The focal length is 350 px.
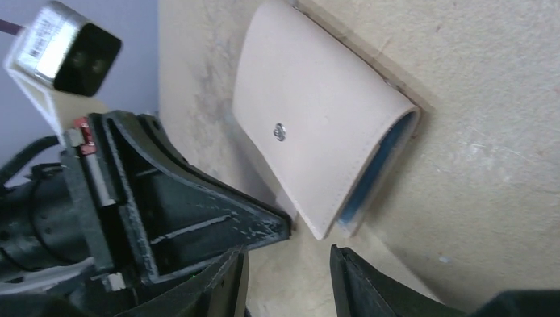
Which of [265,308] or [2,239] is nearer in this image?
[2,239]

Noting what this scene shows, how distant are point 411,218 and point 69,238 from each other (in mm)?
187

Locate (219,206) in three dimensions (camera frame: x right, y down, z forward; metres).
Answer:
(-0.036, 0.029, 0.207)

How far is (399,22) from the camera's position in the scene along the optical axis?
0.132 m

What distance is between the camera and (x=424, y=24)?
0.122m

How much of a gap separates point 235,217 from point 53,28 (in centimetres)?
14.1

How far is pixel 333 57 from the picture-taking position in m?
0.148

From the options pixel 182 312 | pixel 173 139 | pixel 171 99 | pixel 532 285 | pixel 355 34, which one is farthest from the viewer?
pixel 173 139

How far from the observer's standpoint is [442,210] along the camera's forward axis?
0.126 m

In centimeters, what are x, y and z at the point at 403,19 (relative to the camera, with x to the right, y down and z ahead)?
(4.6, -5.2, 13.0)

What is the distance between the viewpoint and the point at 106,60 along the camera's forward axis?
225 mm

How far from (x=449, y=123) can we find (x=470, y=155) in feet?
0.043

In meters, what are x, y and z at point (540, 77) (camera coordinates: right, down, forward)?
(0.071, -0.022, 0.093)

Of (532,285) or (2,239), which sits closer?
(532,285)

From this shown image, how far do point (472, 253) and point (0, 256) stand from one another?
0.242 metres

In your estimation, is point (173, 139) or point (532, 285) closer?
point (532, 285)

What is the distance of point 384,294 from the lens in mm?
84

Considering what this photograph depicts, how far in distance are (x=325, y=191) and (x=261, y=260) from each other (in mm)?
151

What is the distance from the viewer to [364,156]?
130 millimetres

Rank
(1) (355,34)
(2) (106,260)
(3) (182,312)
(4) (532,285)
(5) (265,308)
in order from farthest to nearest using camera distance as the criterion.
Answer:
(5) (265,308) > (2) (106,260) > (1) (355,34) > (4) (532,285) > (3) (182,312)

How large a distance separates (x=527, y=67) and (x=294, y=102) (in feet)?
0.303

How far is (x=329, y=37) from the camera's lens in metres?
0.156

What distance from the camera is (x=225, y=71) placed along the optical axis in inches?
11.27
